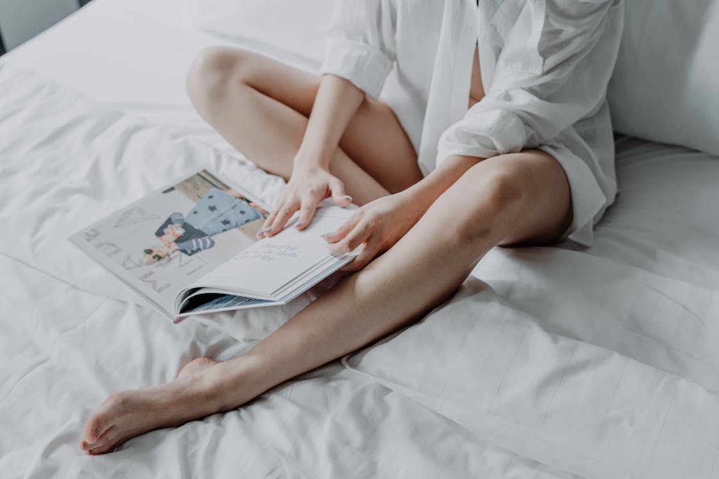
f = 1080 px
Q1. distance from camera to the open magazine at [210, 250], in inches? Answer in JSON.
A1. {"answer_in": 61.4}

